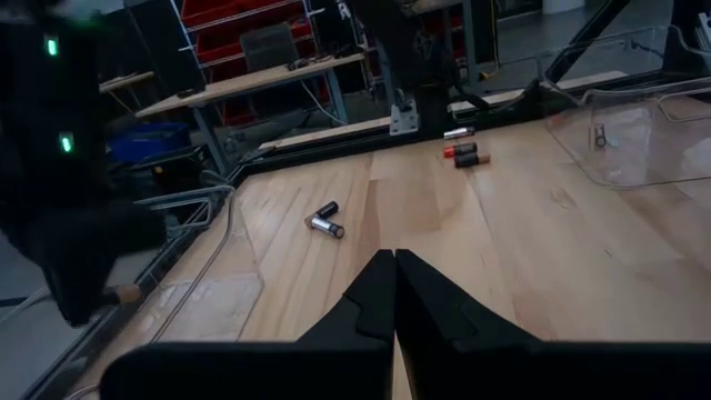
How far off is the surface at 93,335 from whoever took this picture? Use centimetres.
Roughly 35.4 centimeters
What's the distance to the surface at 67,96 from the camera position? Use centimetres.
Roughly 22.9 centimeters
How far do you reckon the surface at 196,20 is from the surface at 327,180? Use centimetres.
Roughly 348.3 centimeters
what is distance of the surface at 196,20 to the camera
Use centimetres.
Roughly 328.8 centimeters
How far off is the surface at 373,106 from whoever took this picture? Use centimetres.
Roughly 338.9 centimeters
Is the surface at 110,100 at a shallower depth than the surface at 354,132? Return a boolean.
False
